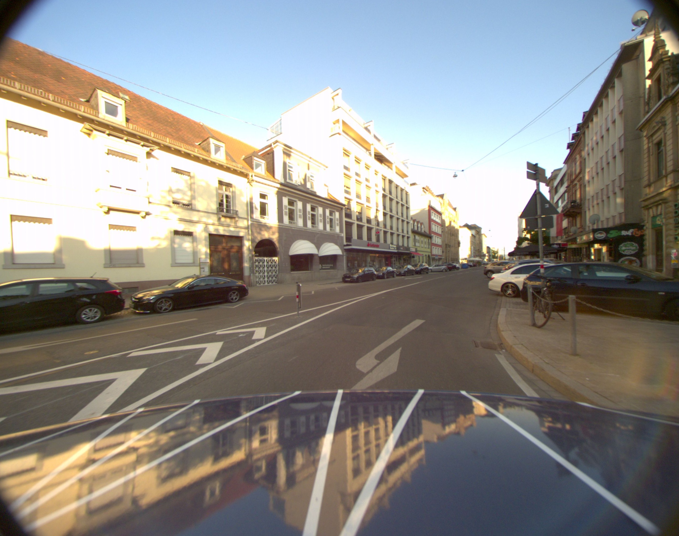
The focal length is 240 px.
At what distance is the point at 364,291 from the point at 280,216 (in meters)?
10.2

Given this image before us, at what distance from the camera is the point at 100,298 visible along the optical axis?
25.4 ft

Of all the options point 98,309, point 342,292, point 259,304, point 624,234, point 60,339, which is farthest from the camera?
point 624,234

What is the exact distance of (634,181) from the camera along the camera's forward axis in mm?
16779

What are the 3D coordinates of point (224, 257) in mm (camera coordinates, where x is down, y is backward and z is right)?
(-877, -16174, -7884)

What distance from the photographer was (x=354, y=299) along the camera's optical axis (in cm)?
1176

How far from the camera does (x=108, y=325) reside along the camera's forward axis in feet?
26.2

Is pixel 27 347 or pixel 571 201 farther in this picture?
pixel 571 201

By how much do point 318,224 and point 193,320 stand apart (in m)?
17.2

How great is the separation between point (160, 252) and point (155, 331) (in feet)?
26.6

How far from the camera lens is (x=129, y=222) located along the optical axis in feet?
39.0

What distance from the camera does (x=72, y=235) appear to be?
10322mm

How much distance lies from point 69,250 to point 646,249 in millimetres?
32129

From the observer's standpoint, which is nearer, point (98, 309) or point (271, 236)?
point (98, 309)

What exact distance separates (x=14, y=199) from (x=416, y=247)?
49.2 m

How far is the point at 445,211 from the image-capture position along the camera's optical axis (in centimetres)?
7131

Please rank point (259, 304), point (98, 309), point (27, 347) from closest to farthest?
point (27, 347)
point (98, 309)
point (259, 304)

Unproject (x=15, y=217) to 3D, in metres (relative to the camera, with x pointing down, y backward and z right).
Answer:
(-2.02, -9.13, -12.44)

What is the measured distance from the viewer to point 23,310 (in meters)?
6.51

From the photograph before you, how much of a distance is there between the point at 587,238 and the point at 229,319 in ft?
86.7

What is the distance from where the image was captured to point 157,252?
12894 mm

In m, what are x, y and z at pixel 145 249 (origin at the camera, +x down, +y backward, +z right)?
(-1.14, -12.45, -10.19)

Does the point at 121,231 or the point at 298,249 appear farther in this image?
the point at 298,249
